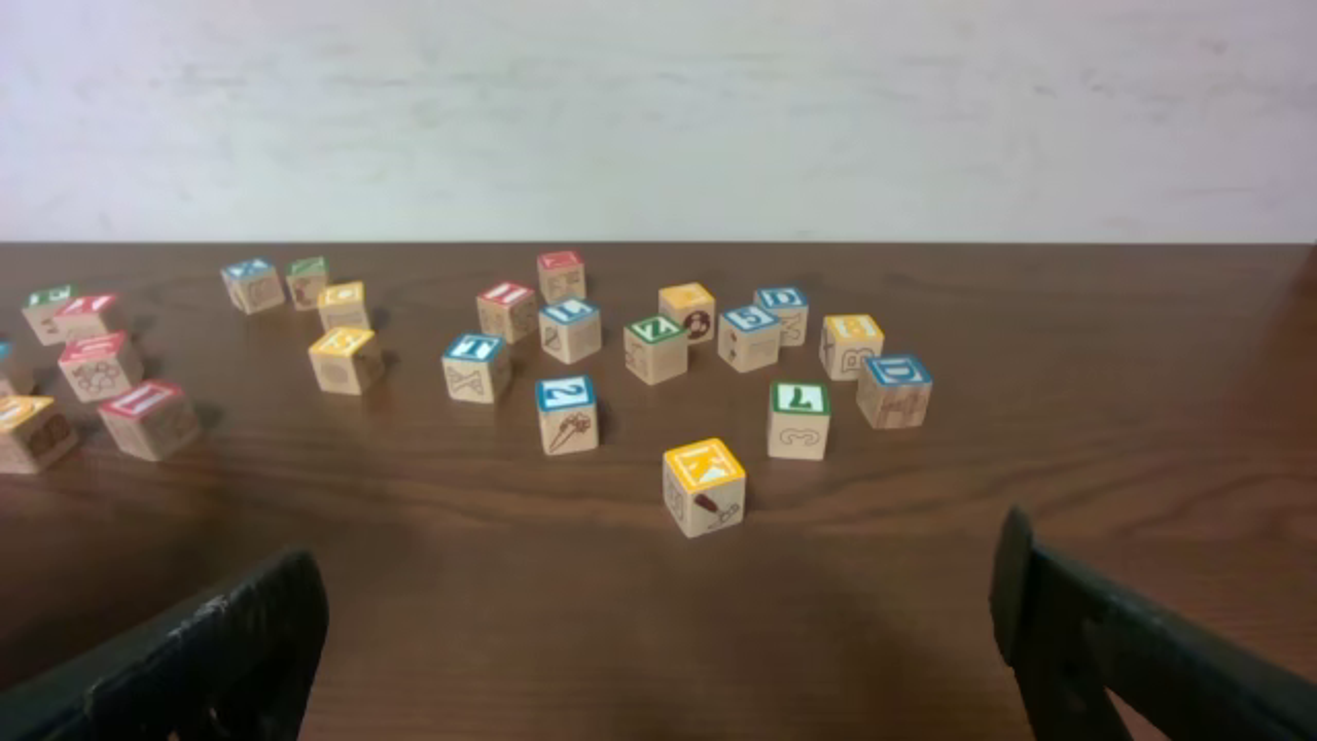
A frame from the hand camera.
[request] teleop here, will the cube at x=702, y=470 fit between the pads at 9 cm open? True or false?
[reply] true
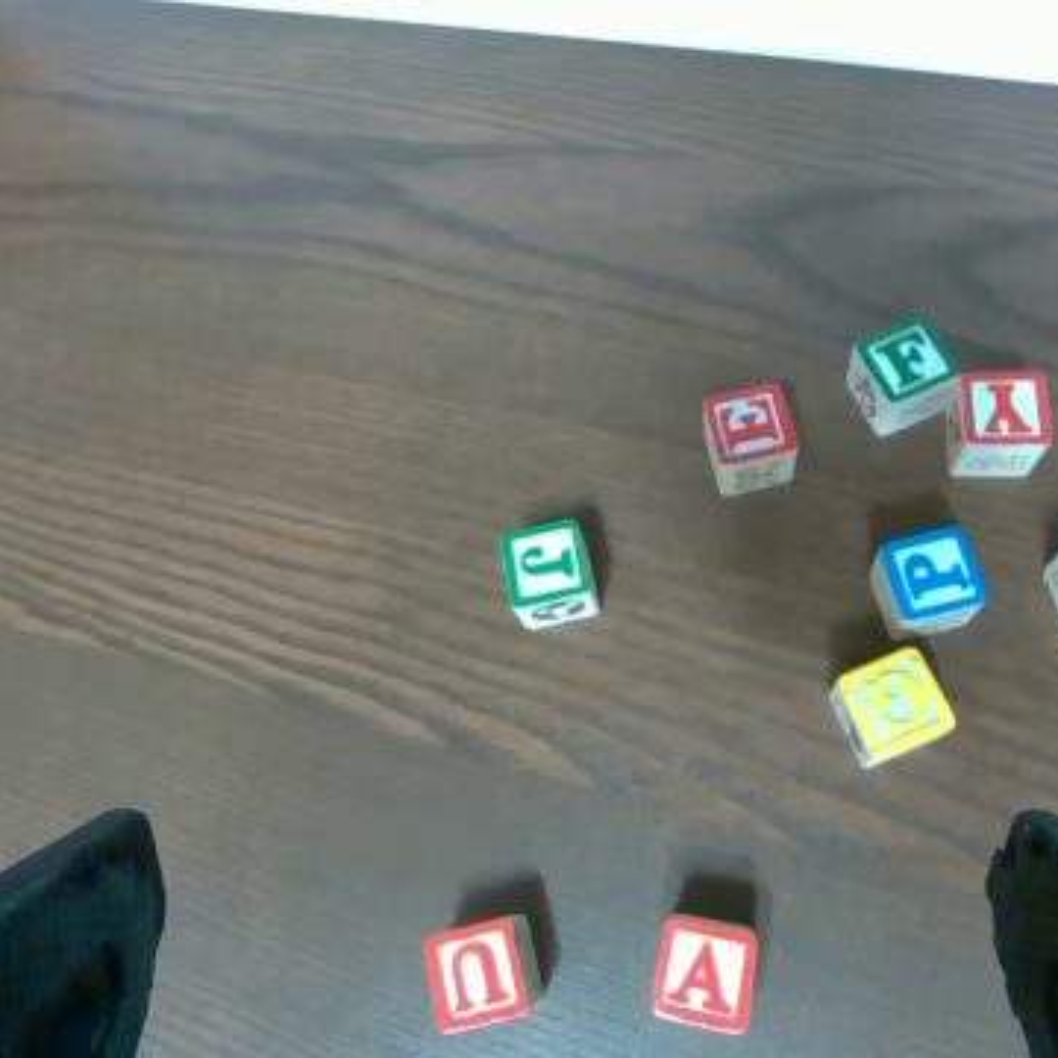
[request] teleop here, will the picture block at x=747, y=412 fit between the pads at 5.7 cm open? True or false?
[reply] true
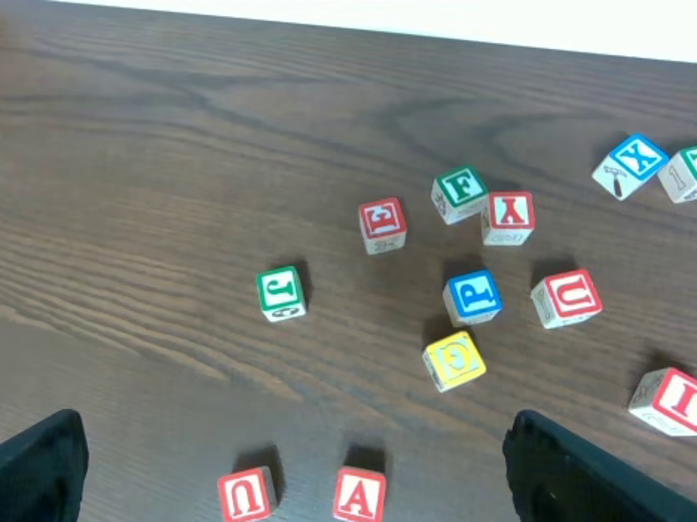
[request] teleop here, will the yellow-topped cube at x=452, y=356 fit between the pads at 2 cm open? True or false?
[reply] false
